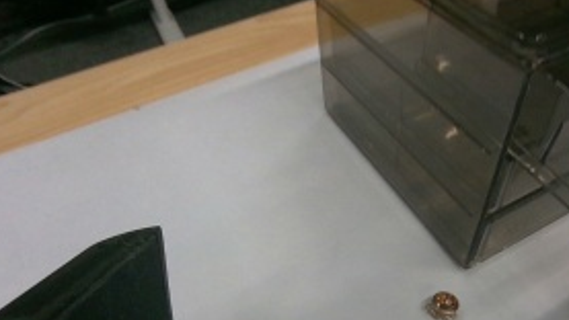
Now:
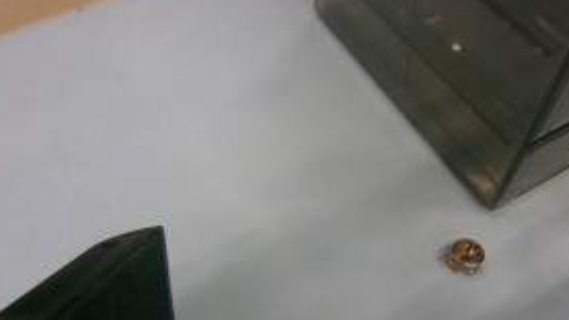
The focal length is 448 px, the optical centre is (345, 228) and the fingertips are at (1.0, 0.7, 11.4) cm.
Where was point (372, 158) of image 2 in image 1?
[369, 227]
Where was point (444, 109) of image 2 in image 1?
[426, 188]
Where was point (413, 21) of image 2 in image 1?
[397, 121]
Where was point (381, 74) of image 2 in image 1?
[376, 160]
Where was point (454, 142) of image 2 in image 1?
[436, 214]
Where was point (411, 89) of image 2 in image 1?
[401, 172]
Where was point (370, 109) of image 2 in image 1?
[368, 187]
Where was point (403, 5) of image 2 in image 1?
[389, 108]
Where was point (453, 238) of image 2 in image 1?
[433, 291]
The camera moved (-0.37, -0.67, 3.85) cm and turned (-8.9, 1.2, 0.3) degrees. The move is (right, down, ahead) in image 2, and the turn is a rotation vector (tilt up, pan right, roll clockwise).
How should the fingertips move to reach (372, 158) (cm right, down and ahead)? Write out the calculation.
In image 1: (369, 227)
Lens distortion: small
With the camera's turn undone = (369, 227) rotated by (8.9, -1.2, -0.3) degrees = (360, 157)
Disparity in x = 360 − 372 = -12 px
Pixels from centre = 360 − 345 = 15 px
Depth = (focal length × move right − pixels from centre × move ahead) ÷ disparity = (448 × (-0.37) − 15 × 3.85) ÷ (-12) = (-165.76 − 57.75) ÷ (-12) = -223.51 ÷ (-12) = 18.6 cm
Right of the camera = (x − centre x) × depth ÷ focal length = (372 − 345) × 18.6 ÷ 448 = 1.1 cm
Down from the camera = (y − centre y) × depth ÷ focal length = (158 − 228) × 18.6 ÷ 448 = -2.9 cm
From the fingertips = (right, down, depth) − fingertips = (1.1, -2.9, 18.6) − (1.0, 0.7, 11.4) = (0.1, -3.6, 7.2) cm
Is that point where the fingertips would close? no
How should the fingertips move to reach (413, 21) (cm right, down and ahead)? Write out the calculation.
In image 1: (397, 121)
Lens distortion: small
With the camera's turn undone = (397, 121) rotated by (8.9, -1.2, -0.3) degrees = (389, 44)
Disparity in x = 389 − 413 = -24 px
Pixels from centre = 389 − 345 = 44 px
Depth = (focal length × move right − pixels from centre × move ahead) ÷ disparity = (448 × (-0.37) − 44 × 3.85) ÷ (-24) = (-165.76 − 169.4) ÷ (-24) = -335.16 ÷ (-24) = 14.0 cm
Right of the camera = (x − centre x) × depth ÷ focal length = (413 − 345) × 14.0 ÷ 448 = 2.1 cm
Down from the camera = (y − centre y) × depth ÷ focal length = (21 − 228) × 14.0 ÷ 448 = -6.5 cm
From the fingertips = (right, down, depth) − fingertips = (2.1, -6.5, 14.0) − (1.0, 0.7, 11.4) = (1.1, -7.2, 2.6) cm
Is that point where the fingertips would close? no
